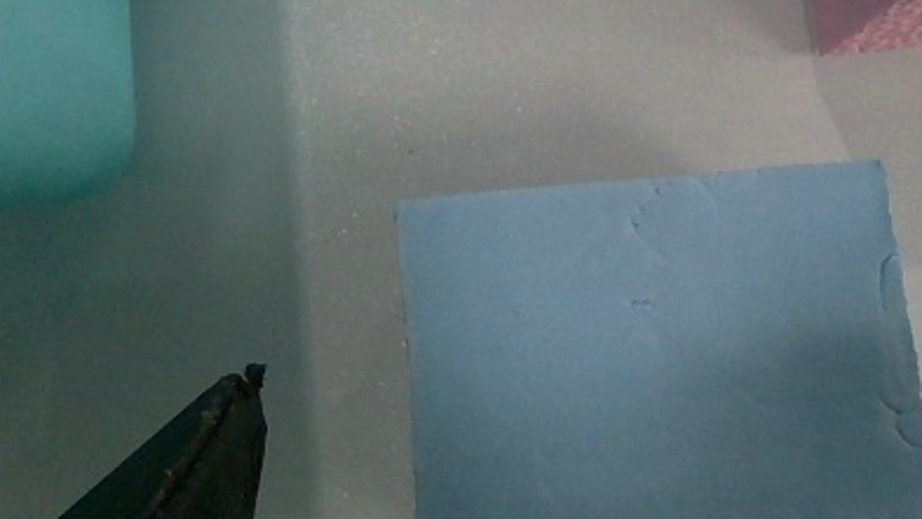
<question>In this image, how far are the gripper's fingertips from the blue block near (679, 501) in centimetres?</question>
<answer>2.0 centimeters</answer>
